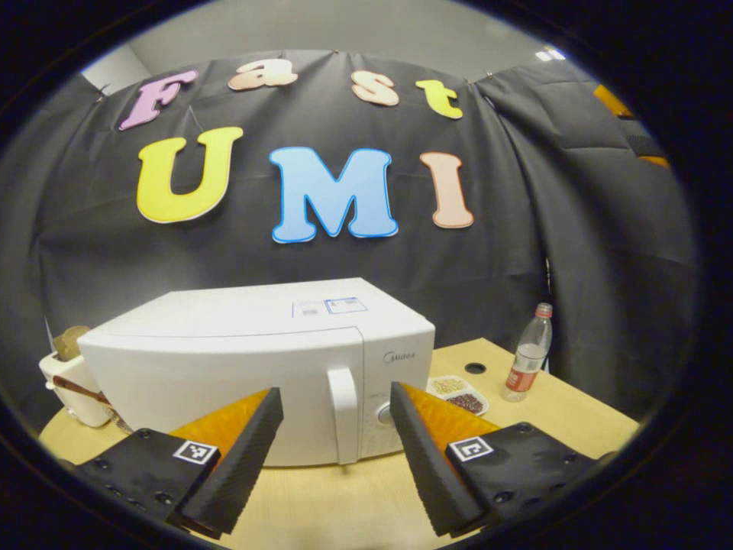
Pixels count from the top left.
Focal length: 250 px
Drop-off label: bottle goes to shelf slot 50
> I need to know: is pixel (401, 359) over 160 mm from the camera? Yes or no?
yes
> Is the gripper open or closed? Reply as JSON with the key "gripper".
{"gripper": "open"}
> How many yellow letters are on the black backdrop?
There are two yellow letters on the backdrop.
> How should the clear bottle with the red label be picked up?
Grip it gently around the middle and keep it upright so that it isn't crushed or tipped over.
> Looking at this photo, is the plastic bottle located at (528, 352) or the dish located at (457, 390) farther from where the picture was taken? Reply in plain English.
For the plastic bottle located at (528, 352) versus the dish located at (457, 390), the deeper object is the dish.
> Please identify which of pixel (179, 245) and the white microwave oven located at (243, 358) is nearest the camera. Reply in plain English.
Out of pixel (179, 245) and the white microwave oven located at (243, 358), closest to the camera is the white microwave oven located at (243, 358).
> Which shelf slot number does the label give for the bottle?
Slot 50
> Work out how far the white microwave oven located at (243, 358) is from the dish located at (457, 390). Reply in plain English.
Going straight from the white microwave oven located at (243, 358) to the dish located at (457, 390) covers 445 mm.
